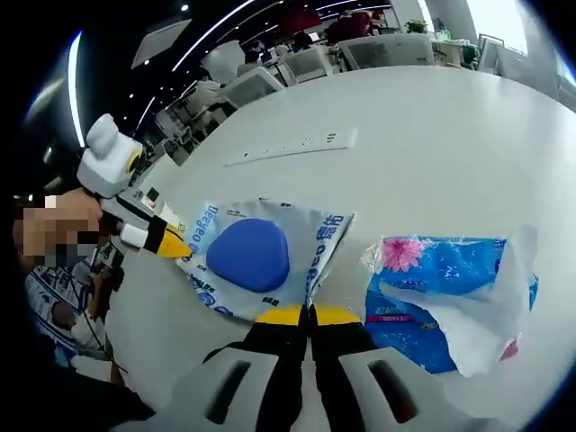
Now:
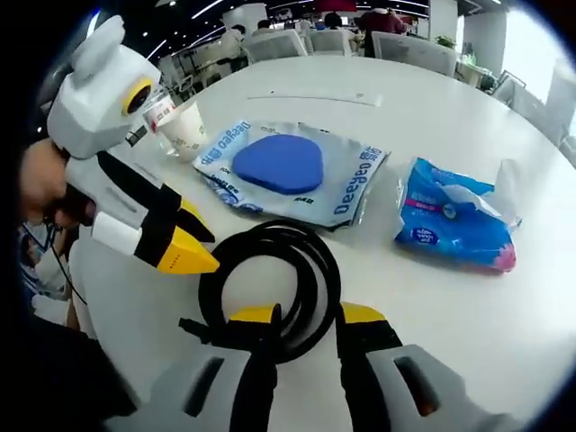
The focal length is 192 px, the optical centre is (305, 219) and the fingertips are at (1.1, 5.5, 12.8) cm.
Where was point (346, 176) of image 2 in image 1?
[307, 264]
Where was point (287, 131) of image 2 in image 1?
[250, 213]
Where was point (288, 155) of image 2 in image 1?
[250, 248]
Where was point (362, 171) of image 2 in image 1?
[316, 259]
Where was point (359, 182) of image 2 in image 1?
[314, 274]
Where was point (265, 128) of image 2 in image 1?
[231, 211]
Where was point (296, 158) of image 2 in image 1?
[259, 249]
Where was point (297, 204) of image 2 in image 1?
[263, 307]
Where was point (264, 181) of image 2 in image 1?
[235, 278]
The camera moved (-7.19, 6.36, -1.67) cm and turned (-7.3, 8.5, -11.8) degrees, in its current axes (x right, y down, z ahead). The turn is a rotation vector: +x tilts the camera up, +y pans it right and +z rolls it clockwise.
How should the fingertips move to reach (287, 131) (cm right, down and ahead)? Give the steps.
Same point in image 1: (250, 213)
Lens distortion: small
Without the rotation = (250, 213) rotated by (7.3, -8.5, 11.8) degrees = (222, 172)
Disparity in x = 222 − 287 = -65 px
Pixels from centre = 222 − 305 = -83 px
Depth = (focal length × move right − pixels from centre × move ahead) ÷ disparity = (192 × (-7.19) − (-83) × (-1.67)) ÷ (-65) = (-1380.48 − 138.61) ÷ (-65) = -1519.09 ÷ (-65) = 23.4 cm
Right of the camera ≈ -2.3 cm
Down from the camera ≈ -11.7 cm
Offset = (right, down, depth) − fingertips = (-2.3, -11.7, 23.4) − (1.1, 5.5, 12.8) = (-3.4, -17.2, 10.6) cm
Is that point where the fingertips would close? no
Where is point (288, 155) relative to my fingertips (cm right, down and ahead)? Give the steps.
Same point in image 1: (250, 248)
Lens distortion: small
Without the rotation = (250, 248) rotated by (7.3, -8.5, 11.8) degrees = (216, 209)
Disparity in x = 216 − 288 = -72 px
Pixels from centre = 216 − 305 = -89 px
Depth = (focal length × move right − pixels from centre × move ahead) ÷ disparity = (192 × (-7.19) − (-89) × (-1.67)) ÷ (-72) = (-1380.48 − 148.63) ÷ (-72) = -1529.11 ÷ (-72) = 21.2 cm
Right of the camera ≈ -1.9 cm
Down from the camera ≈ -7.5 cm
Offset = (right, down, depth) − fingertips = (-1.9, -7.5, 21.2) − (1.1, 5.5, 12.8) = (-3.0, -13.0, 8.4) cm
Is that point where the fingertips would close? no
